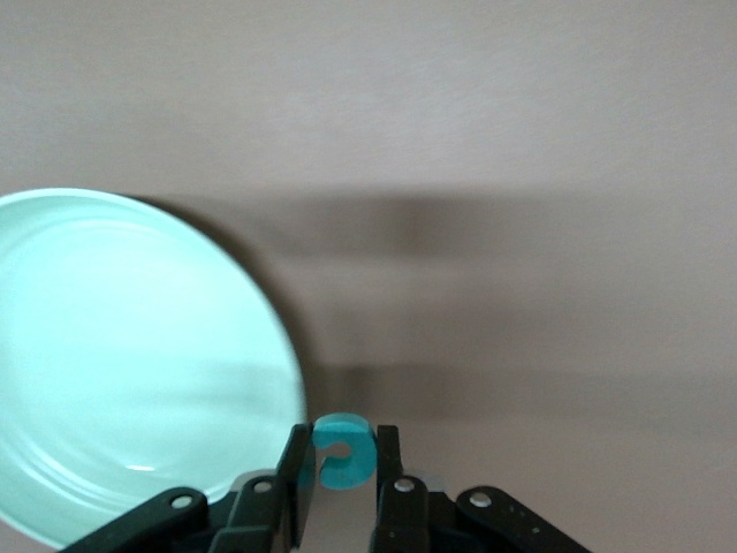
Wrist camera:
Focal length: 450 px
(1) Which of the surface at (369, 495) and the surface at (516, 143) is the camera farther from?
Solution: The surface at (369, 495)
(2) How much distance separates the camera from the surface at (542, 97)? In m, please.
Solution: 0.188 m
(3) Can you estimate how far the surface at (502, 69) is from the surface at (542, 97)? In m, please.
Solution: 0.021 m
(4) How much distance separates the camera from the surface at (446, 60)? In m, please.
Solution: 0.187 m
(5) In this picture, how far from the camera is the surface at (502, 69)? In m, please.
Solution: 0.186 m
